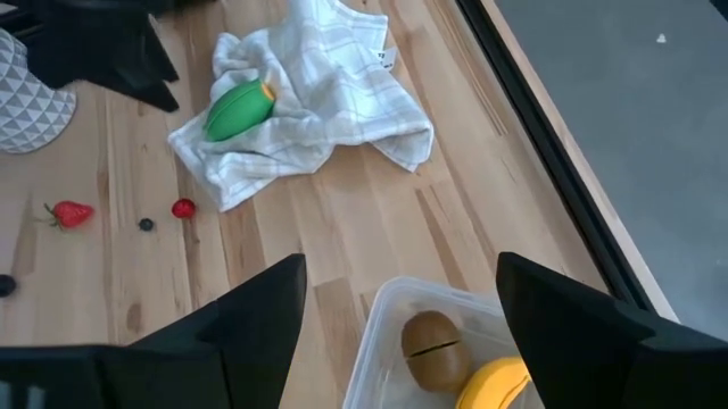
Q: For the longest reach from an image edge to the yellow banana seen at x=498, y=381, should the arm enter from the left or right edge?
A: left
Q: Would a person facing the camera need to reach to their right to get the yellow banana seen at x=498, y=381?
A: no
